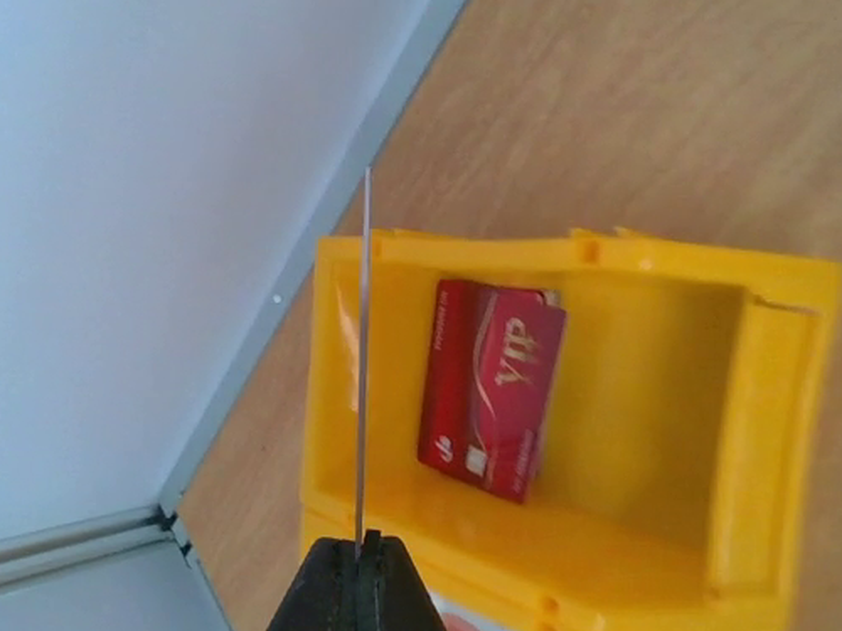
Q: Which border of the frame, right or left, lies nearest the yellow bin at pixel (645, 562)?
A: right
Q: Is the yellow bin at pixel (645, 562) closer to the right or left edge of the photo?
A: right
